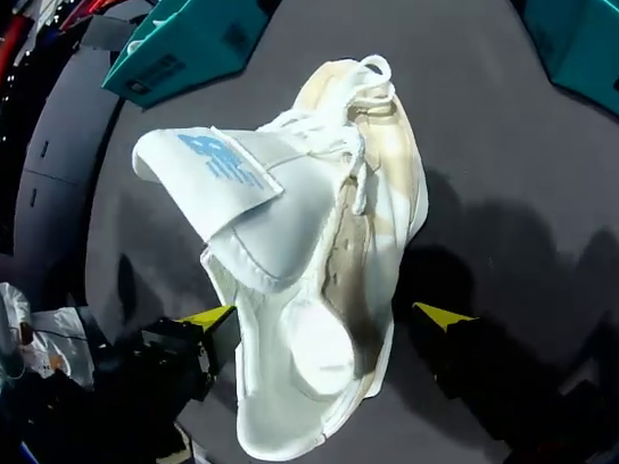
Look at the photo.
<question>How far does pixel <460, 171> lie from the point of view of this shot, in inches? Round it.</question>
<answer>6 inches.</answer>
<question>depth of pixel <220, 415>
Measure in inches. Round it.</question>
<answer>10 inches.</answer>
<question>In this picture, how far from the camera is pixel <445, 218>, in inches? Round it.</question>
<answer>The depth is 7 inches.</answer>
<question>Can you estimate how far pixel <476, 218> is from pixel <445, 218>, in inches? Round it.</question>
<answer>Around 1 inch, point to point.</answer>
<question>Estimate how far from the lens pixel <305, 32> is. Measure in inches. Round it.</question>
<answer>It's 10 inches away.</answer>
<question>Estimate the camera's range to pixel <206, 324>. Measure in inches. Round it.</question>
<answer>Maybe 3 inches.</answer>
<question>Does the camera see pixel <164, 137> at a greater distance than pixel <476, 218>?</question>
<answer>no</answer>
